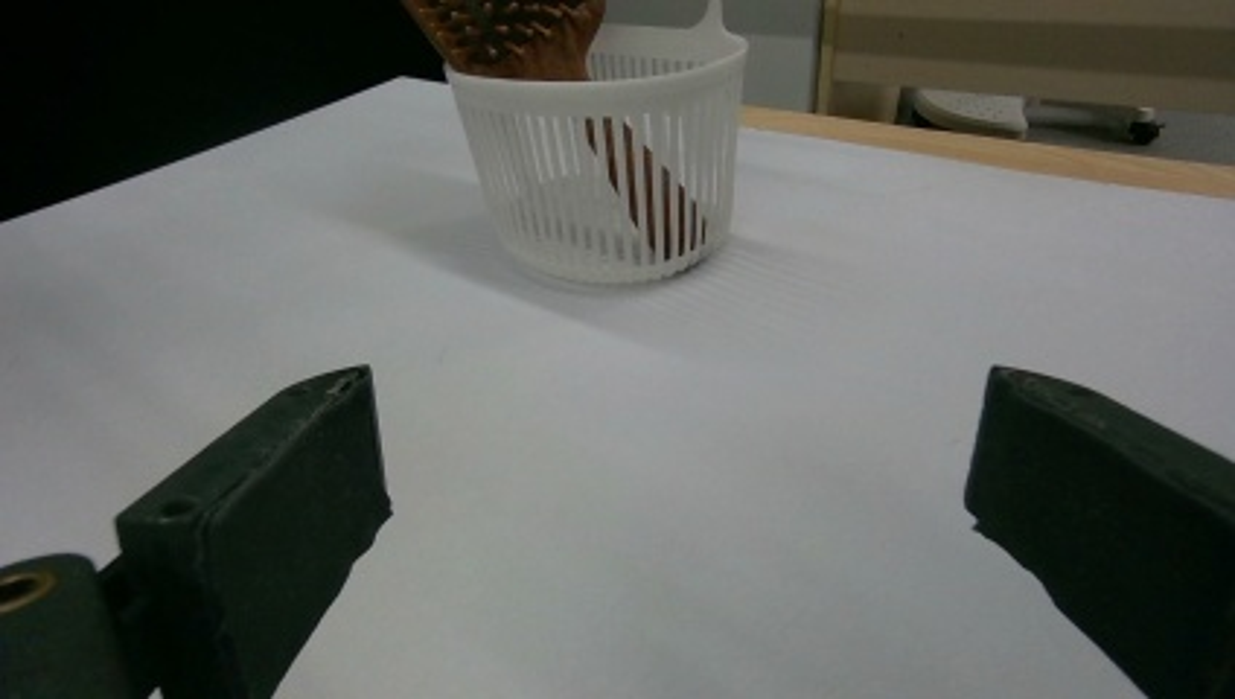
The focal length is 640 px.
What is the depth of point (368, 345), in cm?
28.6
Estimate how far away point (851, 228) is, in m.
0.324
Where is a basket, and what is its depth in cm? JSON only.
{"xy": [601, 152], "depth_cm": 25.2}
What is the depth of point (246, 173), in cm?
47.7
